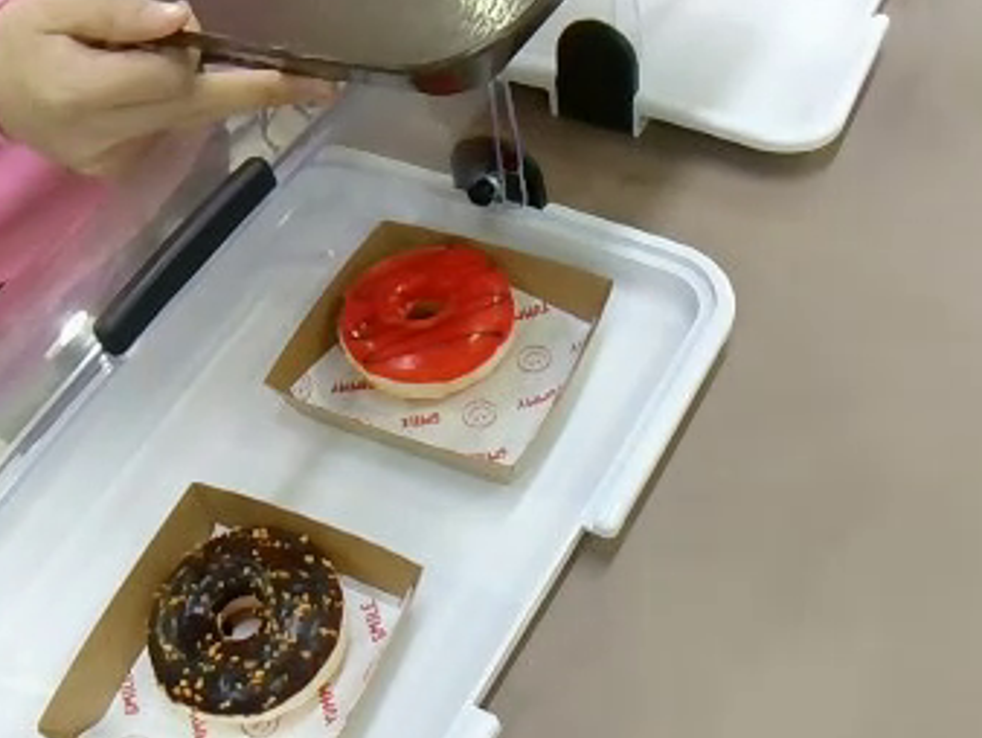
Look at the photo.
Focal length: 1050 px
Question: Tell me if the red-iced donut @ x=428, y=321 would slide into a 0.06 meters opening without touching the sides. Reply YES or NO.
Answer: NO

